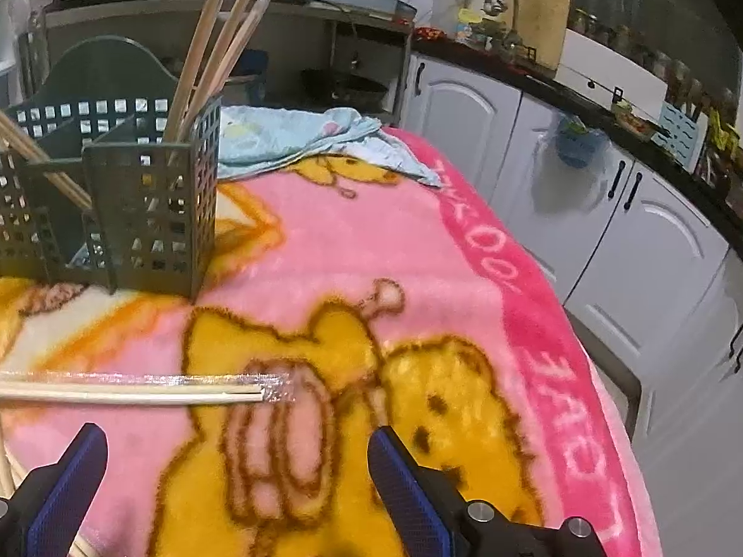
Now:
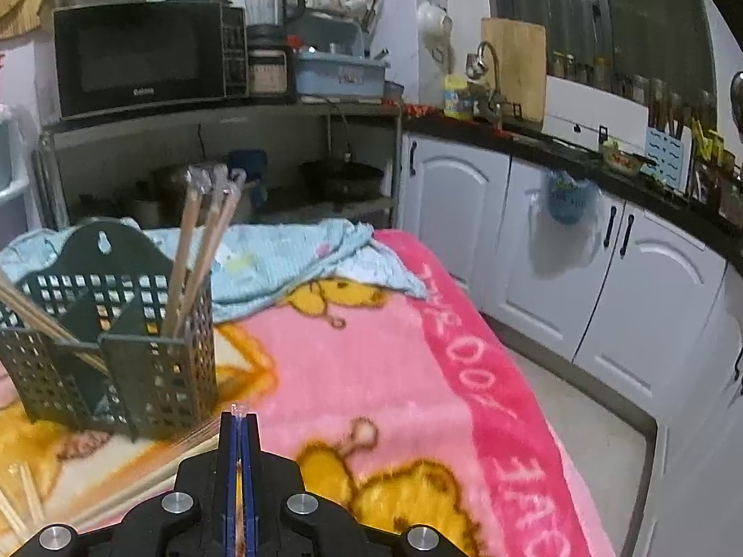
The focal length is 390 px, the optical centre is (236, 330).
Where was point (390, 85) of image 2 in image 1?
[403, 6]
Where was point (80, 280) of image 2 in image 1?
[66, 110]
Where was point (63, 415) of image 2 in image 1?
[31, 266]
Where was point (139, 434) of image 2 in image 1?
[119, 286]
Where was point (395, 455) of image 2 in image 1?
[422, 326]
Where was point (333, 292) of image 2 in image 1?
[342, 167]
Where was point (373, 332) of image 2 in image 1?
[387, 206]
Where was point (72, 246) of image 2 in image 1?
[59, 70]
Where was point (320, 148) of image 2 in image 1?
[323, 58]
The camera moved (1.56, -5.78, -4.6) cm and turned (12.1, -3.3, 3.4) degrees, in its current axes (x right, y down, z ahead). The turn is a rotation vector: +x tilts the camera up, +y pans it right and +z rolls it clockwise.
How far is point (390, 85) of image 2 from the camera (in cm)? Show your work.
Match in image 1: (403, 6)
Lens distortion: too large to triangulate
Depth by eye ≈ 114.3 cm
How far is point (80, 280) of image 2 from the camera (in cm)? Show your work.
Match in image 1: (66, 110)
Lens distortion: too large to triangulate
Depth by eye ≈ 31.1 cm
